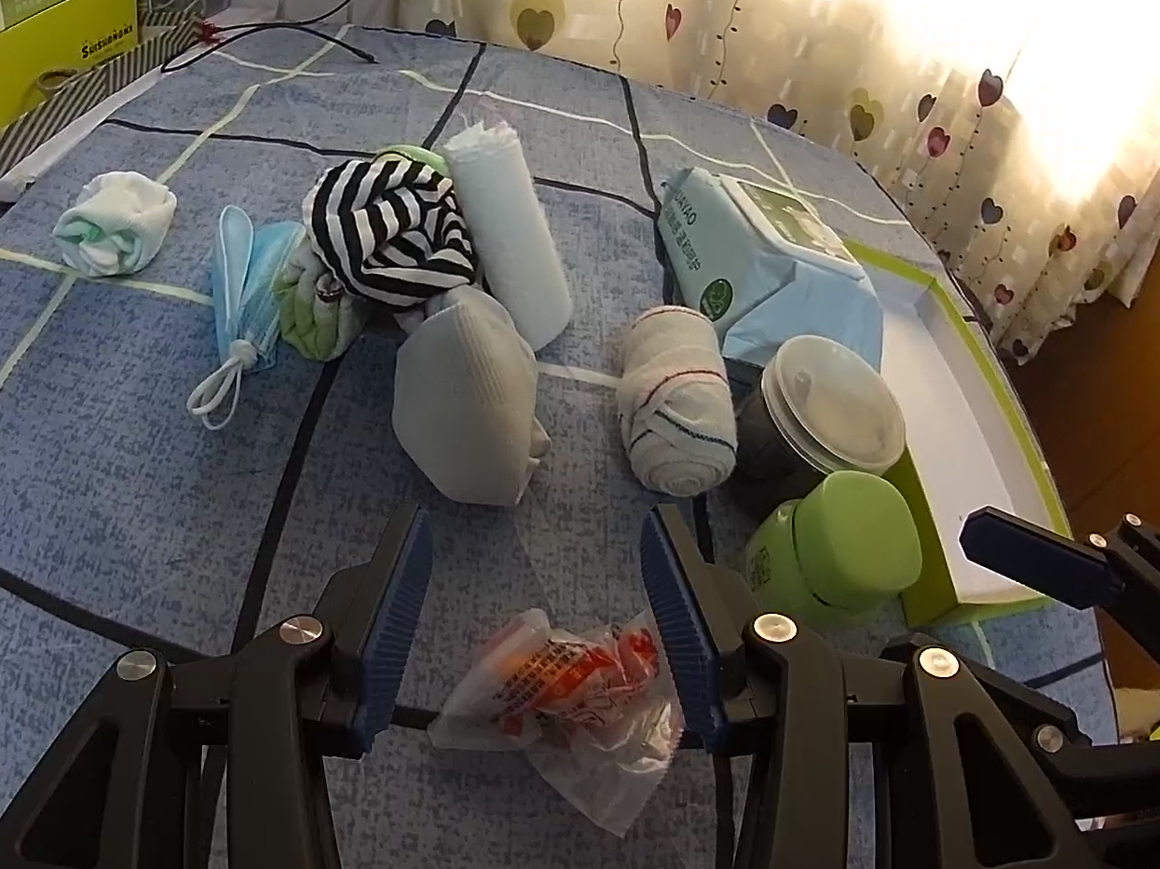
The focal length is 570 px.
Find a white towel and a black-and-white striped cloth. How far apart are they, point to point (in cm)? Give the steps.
White towel: at (676, 423), depth ≈ 20.6 cm
Black-and-white striped cloth: at (387, 225), depth ≈ 20.1 cm
Gap in the image plane ≈ 12.9 cm
Depth gap = 20.6 − 20.1 = 0.5 cm
Total distance = √(gap in the image plane² + depth gap²) = √(12.9² + 0.5²) = 12.9 cm
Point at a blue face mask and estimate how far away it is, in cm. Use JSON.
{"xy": [247, 318], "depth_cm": 20.6}
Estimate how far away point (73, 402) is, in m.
0.187
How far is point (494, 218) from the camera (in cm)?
23.0
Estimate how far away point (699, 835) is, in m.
0.137
